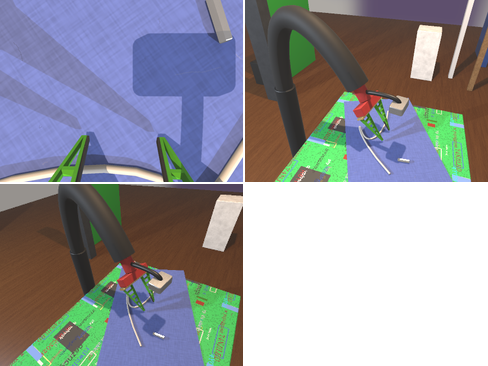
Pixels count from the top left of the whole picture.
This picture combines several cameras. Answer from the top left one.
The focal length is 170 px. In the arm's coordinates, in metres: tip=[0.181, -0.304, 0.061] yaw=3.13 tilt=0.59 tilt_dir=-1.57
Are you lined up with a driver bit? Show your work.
Driver bit: at (219, 20)
Spot straight below the gripper: (123, 136)
Error right in the image ≈ 0.065 m
Error up in the image ≈ 0.084 m
Image right, in the arm's axes = (cos(yaw), sin(yaw)) = (cos(3.13), sin(3.13)) = (-1.000, 0.012)
Image up, in the arm's axes = (-sin(yaw), cos(yaw)) = (-0.012, -1.000)
Move = error right × image right + error up × image up = 0.065 × (-1.000, 0.012) + 0.084 × (-0.012, -1.000) = (-0.066, -0.083) m
Goal = tip + move = (0.181, -0.304) + (-0.066, -0.083) = (0.115, -0.387) m
Length of the move = √((-0.066)² + (-0.083)²) = 0.106 m
Lined up (within 0.02 m)? 0.106 ≥ 0.02, so no
